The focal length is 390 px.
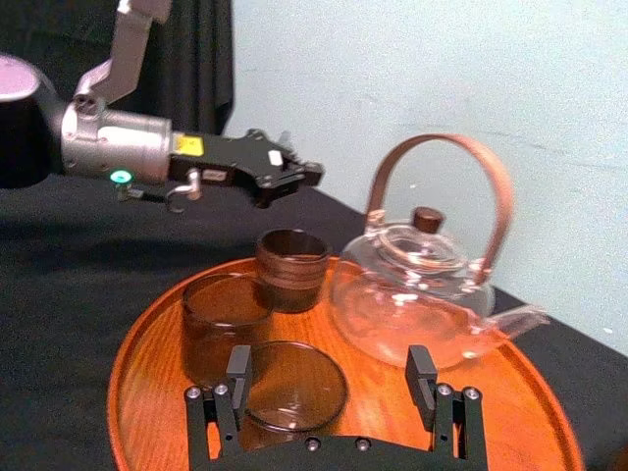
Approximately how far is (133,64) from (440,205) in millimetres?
431

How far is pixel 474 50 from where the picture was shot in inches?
19.39

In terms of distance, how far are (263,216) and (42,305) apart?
1.056ft

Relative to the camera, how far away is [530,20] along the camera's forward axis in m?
0.44

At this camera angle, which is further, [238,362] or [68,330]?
[68,330]

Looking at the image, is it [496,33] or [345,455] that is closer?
[345,455]

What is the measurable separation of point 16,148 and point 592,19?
1.776 ft

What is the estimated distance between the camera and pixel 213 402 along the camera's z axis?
150mm

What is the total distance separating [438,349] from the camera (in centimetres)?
31.2

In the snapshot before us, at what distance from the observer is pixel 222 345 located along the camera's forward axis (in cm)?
25.9

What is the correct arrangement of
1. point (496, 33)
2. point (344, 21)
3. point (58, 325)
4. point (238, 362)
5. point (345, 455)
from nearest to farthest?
point (345, 455)
point (238, 362)
point (58, 325)
point (496, 33)
point (344, 21)

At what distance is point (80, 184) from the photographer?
606mm

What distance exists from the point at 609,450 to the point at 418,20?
0.55 meters

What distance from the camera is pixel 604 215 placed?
1.340 ft

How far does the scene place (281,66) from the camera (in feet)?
2.67

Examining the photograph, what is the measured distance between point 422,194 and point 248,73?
56.9cm

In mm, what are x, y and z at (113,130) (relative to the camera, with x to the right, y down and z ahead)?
(-162, -89, 307)

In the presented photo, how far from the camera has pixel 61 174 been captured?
0.31 metres

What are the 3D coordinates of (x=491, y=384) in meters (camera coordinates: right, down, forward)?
(0.148, 0.121, 0.325)

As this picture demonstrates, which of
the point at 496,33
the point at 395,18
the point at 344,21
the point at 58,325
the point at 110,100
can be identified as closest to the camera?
the point at 110,100

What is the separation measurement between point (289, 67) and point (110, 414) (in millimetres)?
730

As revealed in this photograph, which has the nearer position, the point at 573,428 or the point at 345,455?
the point at 345,455

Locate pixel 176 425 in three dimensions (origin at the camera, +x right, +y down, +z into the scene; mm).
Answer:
(-89, 117, 245)
